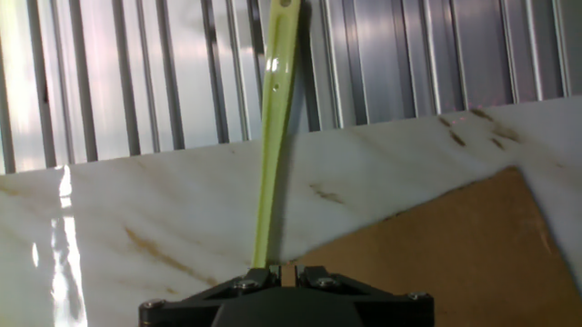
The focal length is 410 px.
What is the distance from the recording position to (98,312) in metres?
0.362

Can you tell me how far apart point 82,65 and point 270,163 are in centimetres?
18.9

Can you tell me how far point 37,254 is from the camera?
1.205ft

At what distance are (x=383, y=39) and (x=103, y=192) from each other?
27.4cm

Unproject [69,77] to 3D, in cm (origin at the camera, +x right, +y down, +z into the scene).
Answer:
(-19.9, -7.3, 36.6)

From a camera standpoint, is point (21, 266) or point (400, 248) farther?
point (21, 266)

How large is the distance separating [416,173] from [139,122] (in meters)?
0.241

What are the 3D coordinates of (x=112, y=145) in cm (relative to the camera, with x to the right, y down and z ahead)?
(-16.0, -1.2, 36.3)

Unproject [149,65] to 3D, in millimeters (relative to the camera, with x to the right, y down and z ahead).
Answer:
(-126, -82, 359)

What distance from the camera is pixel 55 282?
1.200ft

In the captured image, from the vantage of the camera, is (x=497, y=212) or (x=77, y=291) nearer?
(x=497, y=212)

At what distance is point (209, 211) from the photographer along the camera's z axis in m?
0.354

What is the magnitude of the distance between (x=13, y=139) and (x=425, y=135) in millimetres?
361

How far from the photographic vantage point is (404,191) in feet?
1.110

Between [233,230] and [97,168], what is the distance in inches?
5.19

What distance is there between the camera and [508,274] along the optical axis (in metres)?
0.325

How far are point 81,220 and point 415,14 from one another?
336 mm

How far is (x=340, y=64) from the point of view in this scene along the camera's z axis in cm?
34.5

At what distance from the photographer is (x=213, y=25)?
1.164 feet

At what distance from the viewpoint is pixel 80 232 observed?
364 millimetres
